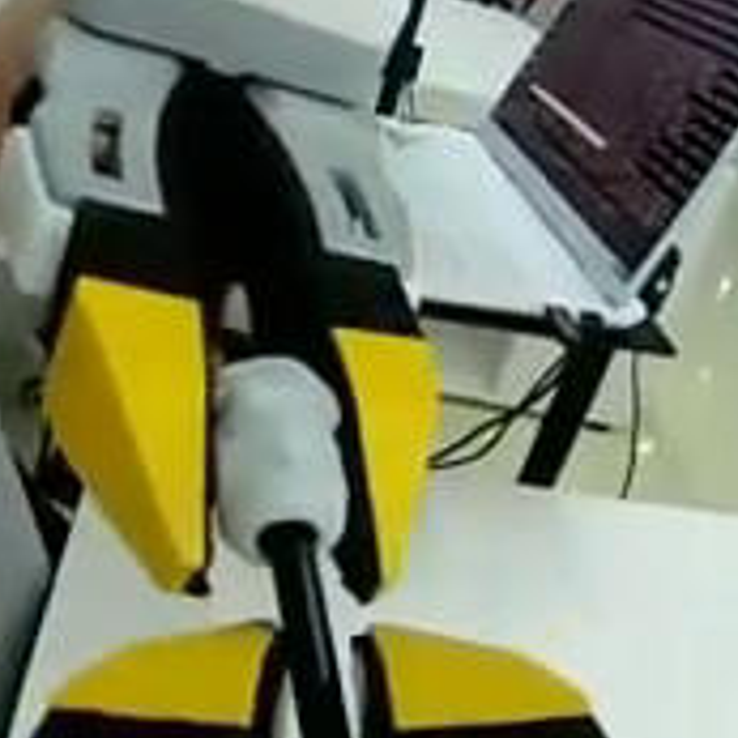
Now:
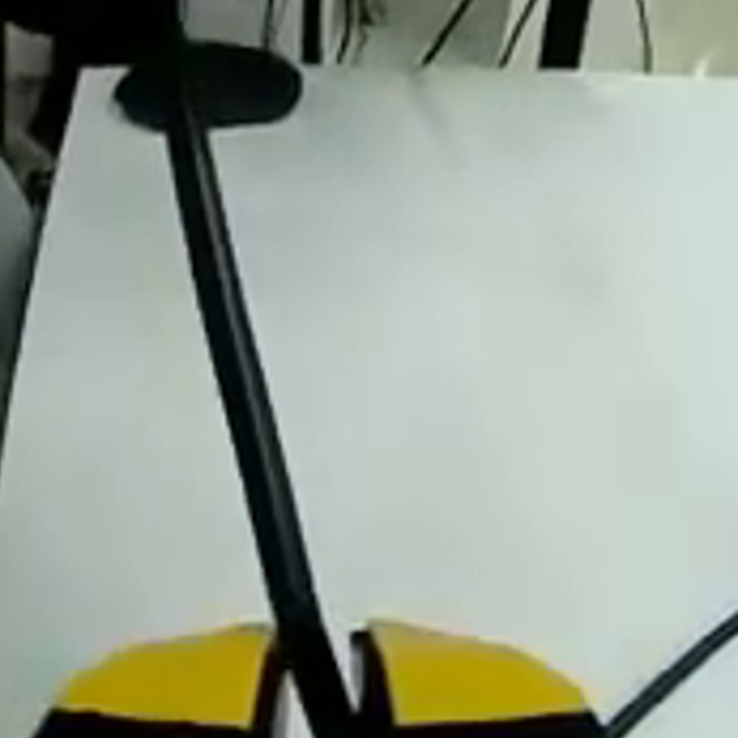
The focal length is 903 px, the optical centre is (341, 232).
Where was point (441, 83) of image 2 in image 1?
[437, 499]
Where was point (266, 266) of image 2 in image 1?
hidden
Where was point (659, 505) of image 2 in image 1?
out of view
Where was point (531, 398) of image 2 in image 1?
out of view
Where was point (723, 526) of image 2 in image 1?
out of view
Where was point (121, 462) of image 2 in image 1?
out of view
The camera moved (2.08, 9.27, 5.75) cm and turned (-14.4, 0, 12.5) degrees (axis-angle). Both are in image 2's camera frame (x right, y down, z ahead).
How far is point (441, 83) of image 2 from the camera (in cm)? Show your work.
Same point in image 1: (437, 499)
Lens distortion: too large to triangulate
Estimated depth ~ 53.9 cm
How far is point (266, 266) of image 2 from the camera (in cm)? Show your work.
Same point in image 1: hidden, so can't triangulate
Estimated depth ~ 38.3 cm
